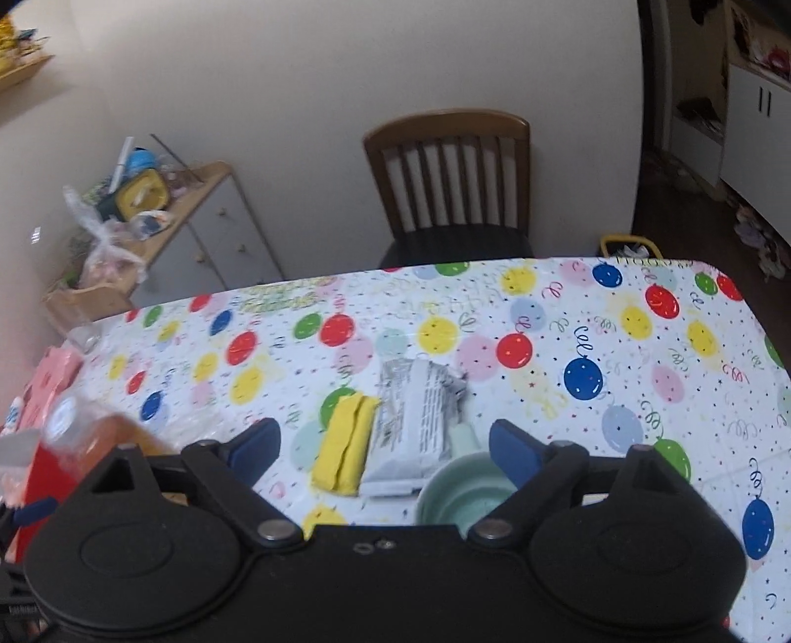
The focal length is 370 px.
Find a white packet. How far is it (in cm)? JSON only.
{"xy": [420, 420], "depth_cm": 26.9}
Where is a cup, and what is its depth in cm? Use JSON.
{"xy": [465, 494], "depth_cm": 23.9}
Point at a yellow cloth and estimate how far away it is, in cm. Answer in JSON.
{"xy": [346, 447], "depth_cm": 29.8}
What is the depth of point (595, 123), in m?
0.823
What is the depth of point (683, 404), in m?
0.254
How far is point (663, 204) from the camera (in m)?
1.626
